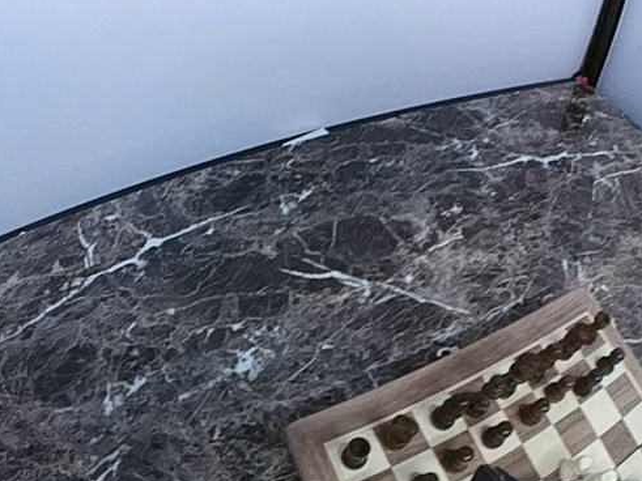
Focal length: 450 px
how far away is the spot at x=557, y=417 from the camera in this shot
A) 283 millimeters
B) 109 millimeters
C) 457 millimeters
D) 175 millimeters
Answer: A) 283 millimeters
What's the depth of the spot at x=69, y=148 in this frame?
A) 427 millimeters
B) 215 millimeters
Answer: A) 427 millimeters
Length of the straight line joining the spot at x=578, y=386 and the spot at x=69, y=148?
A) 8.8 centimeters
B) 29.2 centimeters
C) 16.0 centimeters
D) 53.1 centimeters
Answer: D) 53.1 centimeters
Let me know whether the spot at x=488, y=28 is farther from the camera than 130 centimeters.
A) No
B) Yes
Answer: A) No
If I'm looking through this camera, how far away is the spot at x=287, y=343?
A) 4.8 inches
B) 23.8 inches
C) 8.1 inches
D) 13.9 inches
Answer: D) 13.9 inches
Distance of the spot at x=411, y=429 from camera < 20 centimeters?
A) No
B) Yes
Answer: A) No
